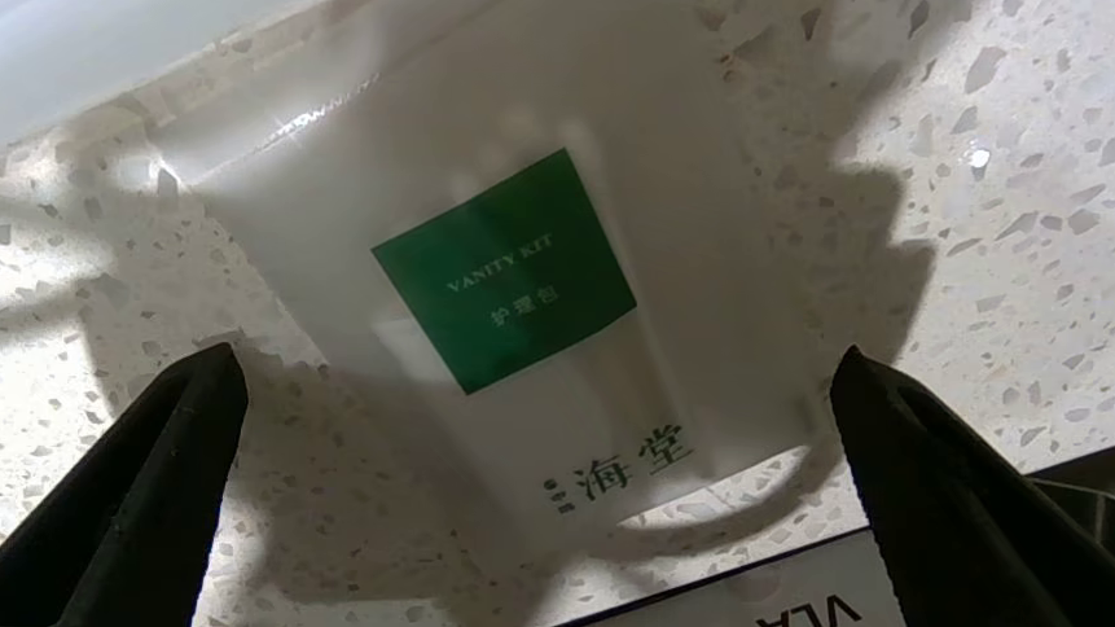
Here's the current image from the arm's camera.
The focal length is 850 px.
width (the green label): 3.0 centimetres
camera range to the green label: 12.1 centimetres
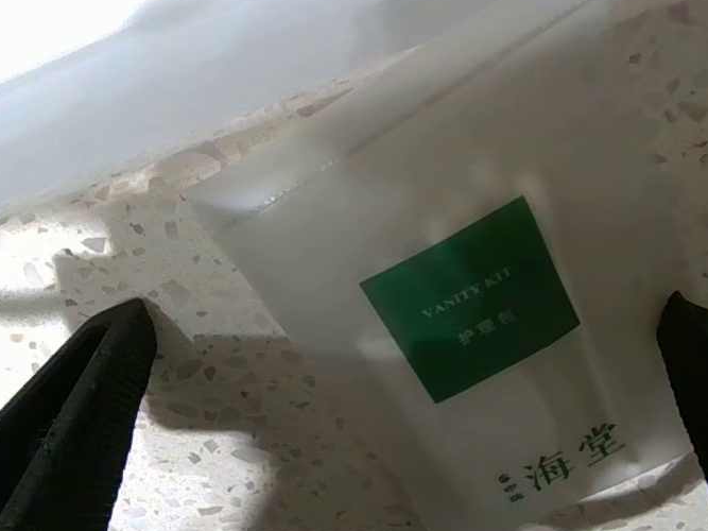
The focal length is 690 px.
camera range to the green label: 12.1 centimetres
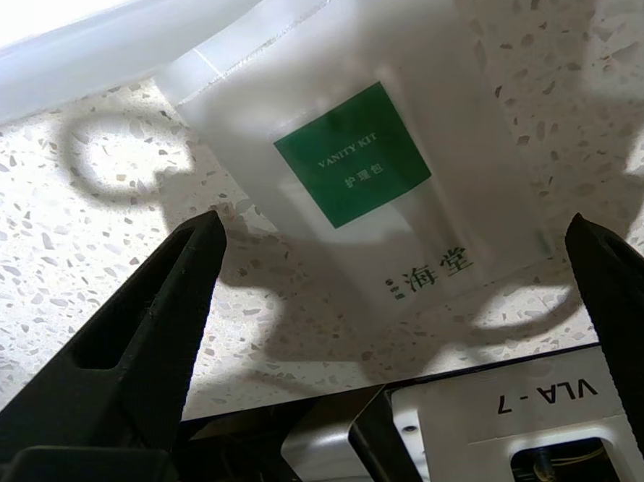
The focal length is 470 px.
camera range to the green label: 12.0 centimetres
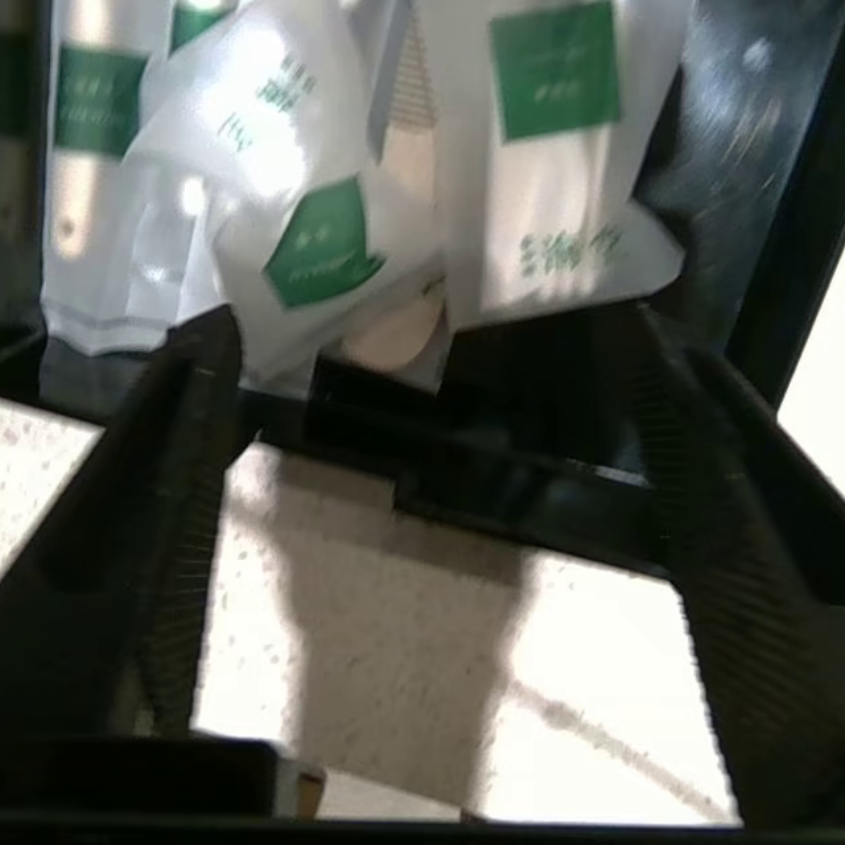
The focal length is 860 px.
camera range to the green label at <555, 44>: 19.8 centimetres
